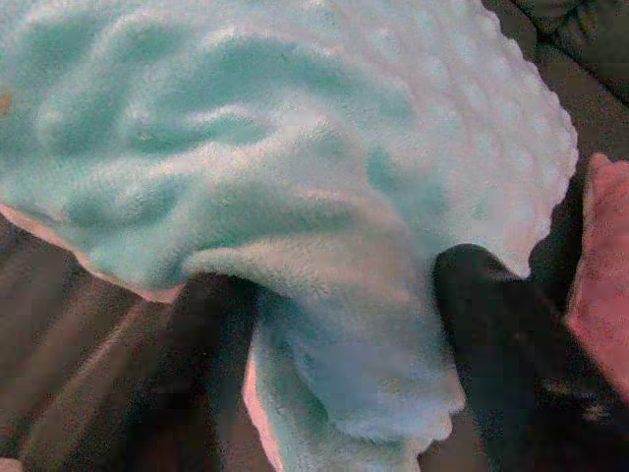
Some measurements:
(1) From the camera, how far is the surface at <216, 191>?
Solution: 3in
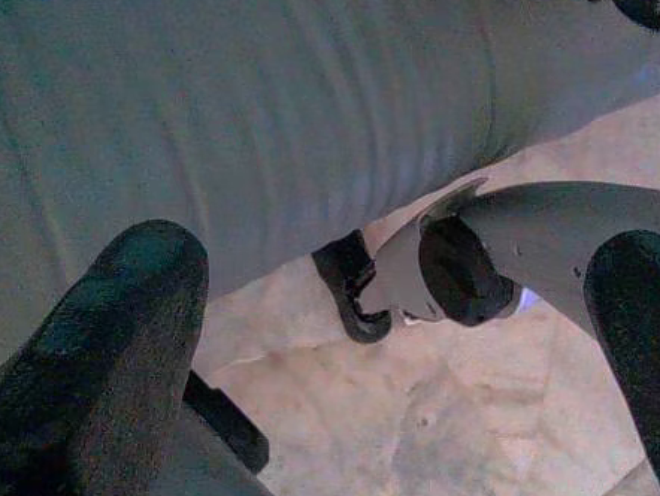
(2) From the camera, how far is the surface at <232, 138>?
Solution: 11in
